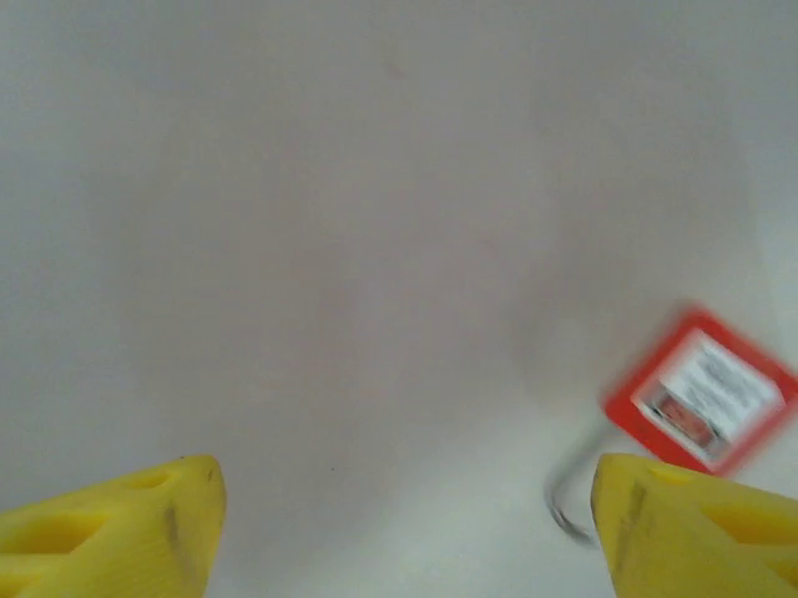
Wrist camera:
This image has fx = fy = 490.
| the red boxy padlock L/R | Right. |
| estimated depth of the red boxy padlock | 14.8 cm. |
